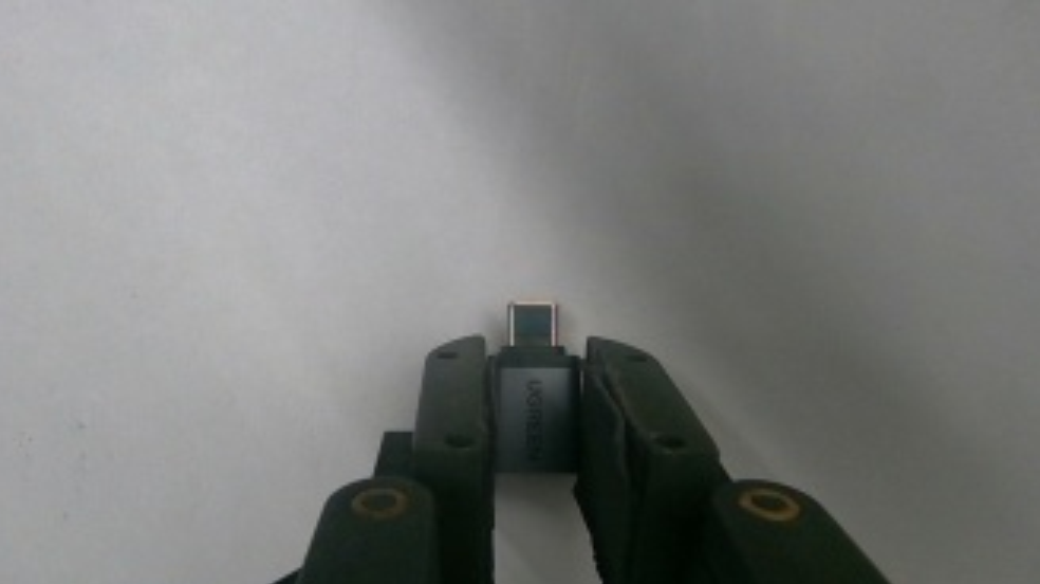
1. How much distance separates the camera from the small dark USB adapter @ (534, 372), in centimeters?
9.4cm from the camera.
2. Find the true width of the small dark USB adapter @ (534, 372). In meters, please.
Looks like 0.011m.
